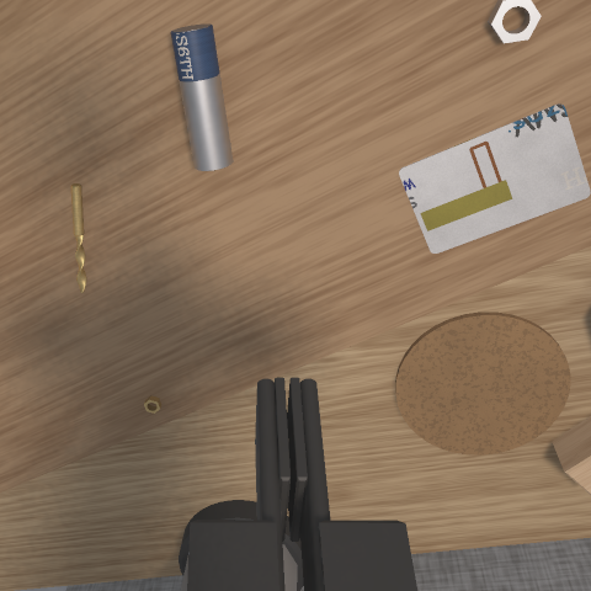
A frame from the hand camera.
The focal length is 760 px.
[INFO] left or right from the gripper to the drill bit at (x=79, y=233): Left.
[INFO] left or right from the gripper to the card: Right.
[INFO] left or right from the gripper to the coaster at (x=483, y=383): Right.
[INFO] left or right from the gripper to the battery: Left.
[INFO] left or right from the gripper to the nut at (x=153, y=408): Left.
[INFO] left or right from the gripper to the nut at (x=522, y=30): Right.
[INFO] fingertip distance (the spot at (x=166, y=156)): 29.0 cm.
